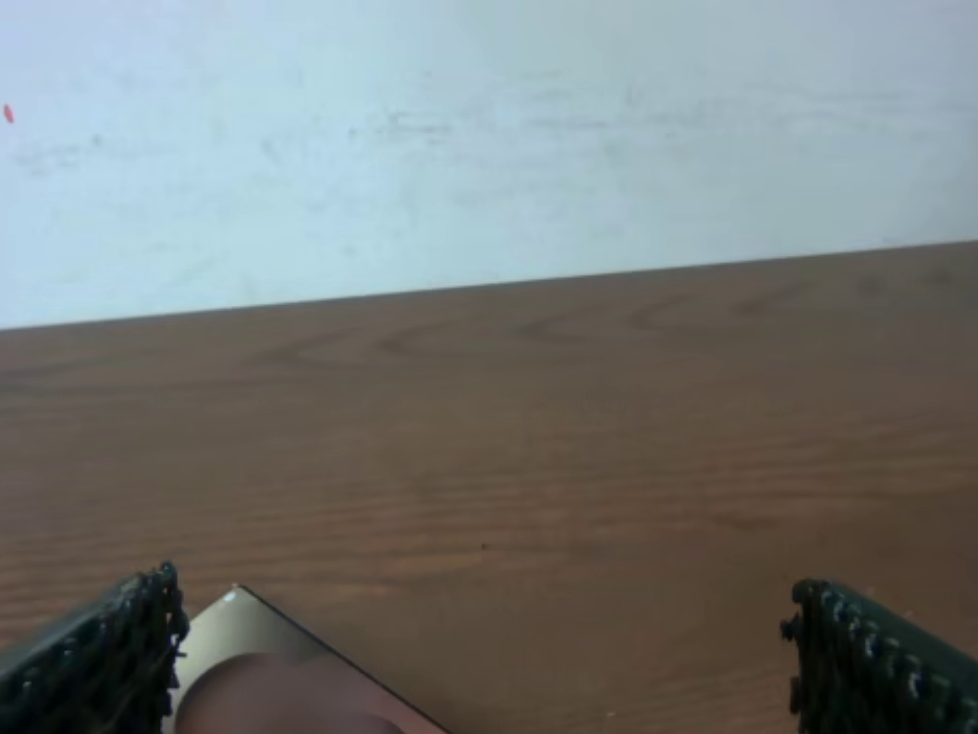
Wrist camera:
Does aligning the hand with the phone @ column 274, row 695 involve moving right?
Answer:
Nope
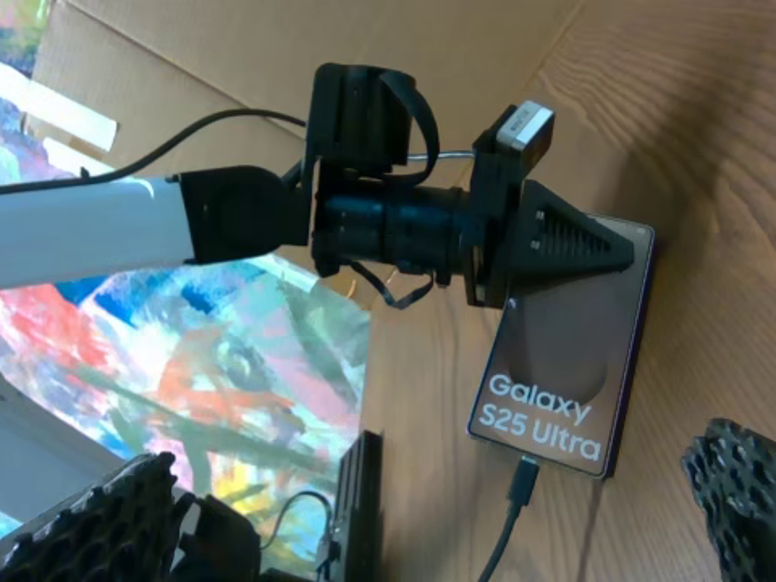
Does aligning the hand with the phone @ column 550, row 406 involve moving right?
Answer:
Yep
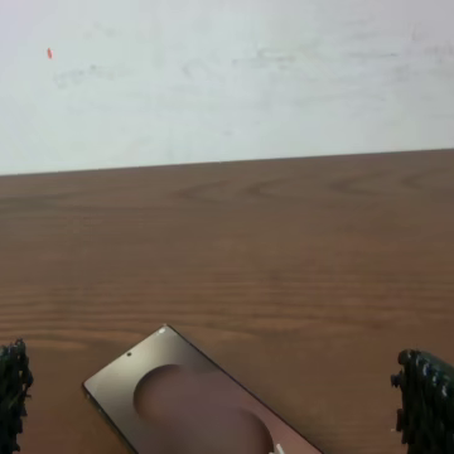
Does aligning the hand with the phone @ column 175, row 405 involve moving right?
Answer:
Nope
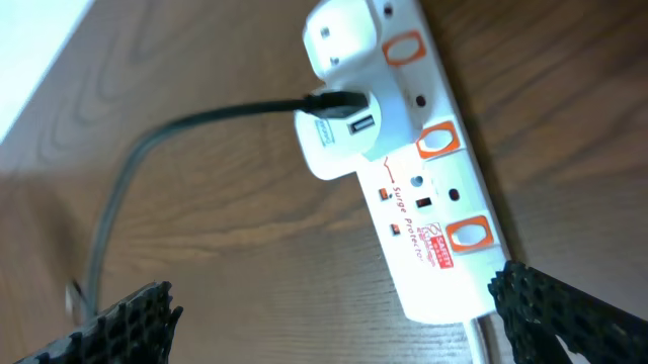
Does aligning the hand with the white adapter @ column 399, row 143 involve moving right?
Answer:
Yep
